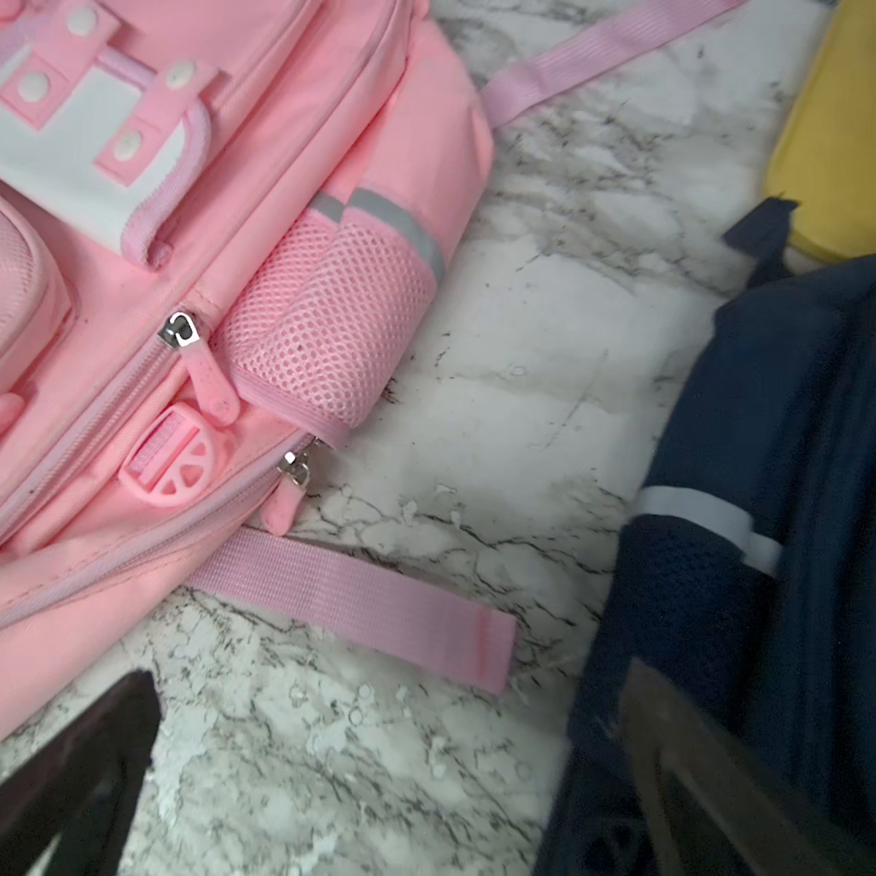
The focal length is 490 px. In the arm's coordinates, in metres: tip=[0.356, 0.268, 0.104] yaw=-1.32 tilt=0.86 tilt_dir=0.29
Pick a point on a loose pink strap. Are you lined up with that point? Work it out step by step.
Loose pink strap: pixel (355, 607)
Going straight down, the gripper lands at: (406, 679)
Error right in the image ≈ -0.019 m
Error up in the image ≈ 0.022 m
Image right, in the arm's axes = (cos(yaw), sin(yaw)) = (cos(-1.32), sin(-1.32)) = (0.248, -0.969)
Image up, in the arm's axes = (-sin(yaw), cos(yaw)) = (0.969, 0.248)
Move = error right · image right + error up · image up = -0.019 · (0.248, -0.969) + 0.022 · (0.969, 0.248) = (0.017, 0.024) m
New position = tip + move = (0.356, 0.268) + (0.017, 0.024) = (0.373, 0.292) m
Distance to move = √(0.017² + 0.024²) = 0.029 m
Lined up (within 0.02 m)? 0.029 ≥ 0.02, so no
